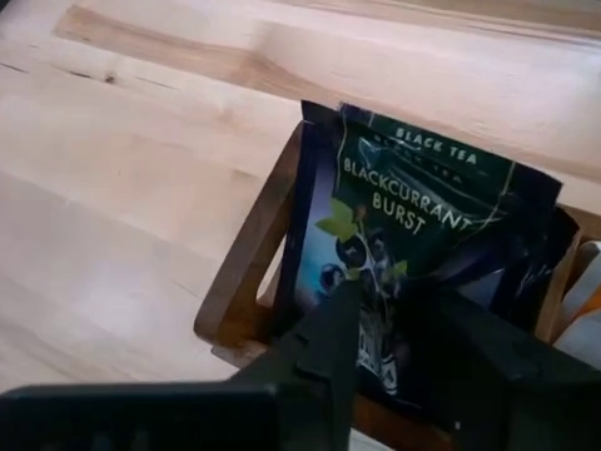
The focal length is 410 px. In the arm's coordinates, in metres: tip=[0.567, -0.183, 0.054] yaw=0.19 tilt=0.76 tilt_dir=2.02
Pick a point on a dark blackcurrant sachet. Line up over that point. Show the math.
Dark blackcurrant sachet: pixel (413, 237)
Where the gripper would land: (394, 296)
Error right in the picture ≈ 0.007 m
Error up in the picture ≈ 0.010 m
Picture right, in the arm's axes = (cos(yaw), sin(yaw)) = (cos(0.19), sin(0.19)) = (0.982, 0.189)
Picture up, in the arm's axes = (-sin(yaw), cos(yaw)) = (-0.189, 0.982)
Move = error right × picture right + error up × picture up = 0.007 × (0.982, 0.189) + 0.010 × (-0.189, 0.982) = (0.005, 0.011) m
New position = tip + move = (0.567, -0.183) + (0.005, 0.011) = (0.572, -0.172) m
Length of the move = √(0.005² + 0.011²) = 0.012 m
Lined up already (within 0.02 m)? 0.012 < 0.02, so yes
